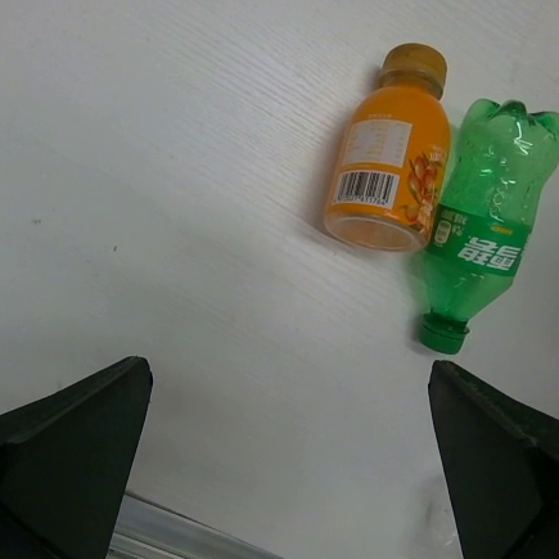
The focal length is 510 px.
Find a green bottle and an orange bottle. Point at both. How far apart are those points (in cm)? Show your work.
Green bottle: at (508, 150), depth: about 29.0 cm
Orange bottle: at (384, 192), depth: about 26.9 cm
Offset across the image: about 8.0 cm
Depth offset = 29.0 - 26.9 = 2.1 cm
Total distance = sqrt(offset across the image^2 + depth offset^2) = sqrt(8.0^2 + 2.1^2) = 8.3 cm
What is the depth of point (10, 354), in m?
0.317
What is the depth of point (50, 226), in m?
0.309
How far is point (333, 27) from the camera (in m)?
0.318
